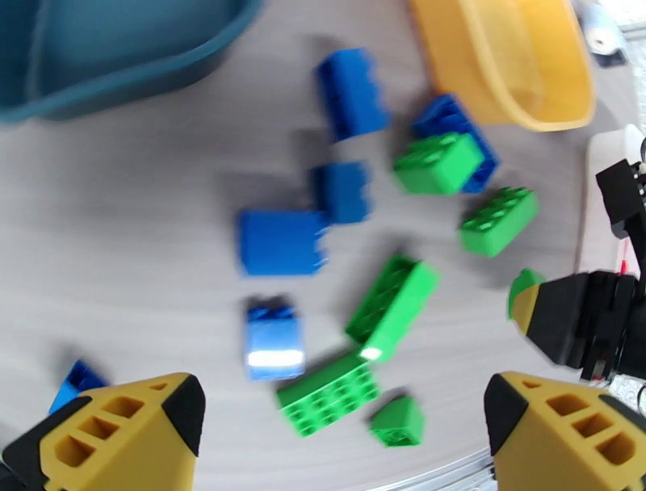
- Estimate how far from the lens the blue bricks located at column 278, row 243 is.
a) 0.316 metres
b) 0.161 metres
- b
- Tell which is farther away: the surface at column 157, row 384 or the surface at column 311, row 412.
a) the surface at column 311, row 412
b) the surface at column 157, row 384
- a
- what's the real distance the blue bricks located at column 278, row 243 to the surface at column 317, row 332
a) 0.044 metres
b) 0.127 metres
c) 0.075 metres
d) 0.216 metres
- c
- What's the range from the camera to the surface at column 427, row 389?
a) 0.252 metres
b) 0.150 metres
- a
- how far is it the surface at column 157, row 384 to the surface at column 295, row 405
a) 0.129 metres
b) 0.540 metres
c) 0.264 metres
d) 1.105 metres
- a
- What depth would a depth sensor at the camera report for the surface at column 343, row 220?
a) 0.172 metres
b) 0.322 metres
- a
- If you measured straight from the surface at column 427, row 389 to the surface at column 343, row 220 with a ruler, what would you get?
a) 0.481 metres
b) 0.287 metres
c) 0.171 metres
d) 0.808 metres
- c
